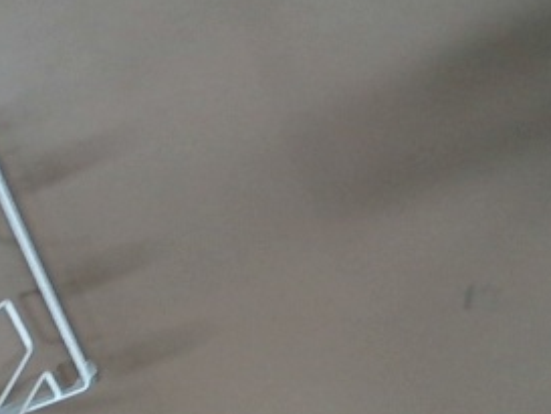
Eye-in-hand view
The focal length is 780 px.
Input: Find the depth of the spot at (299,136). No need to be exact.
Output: 58 centimetres
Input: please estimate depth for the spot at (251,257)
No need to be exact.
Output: 60 centimetres
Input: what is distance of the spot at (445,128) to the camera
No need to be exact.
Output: 59 centimetres
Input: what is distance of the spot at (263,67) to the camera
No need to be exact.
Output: 57 centimetres
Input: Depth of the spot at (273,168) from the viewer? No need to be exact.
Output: 58 centimetres
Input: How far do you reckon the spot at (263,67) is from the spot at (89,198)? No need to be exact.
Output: 16 centimetres
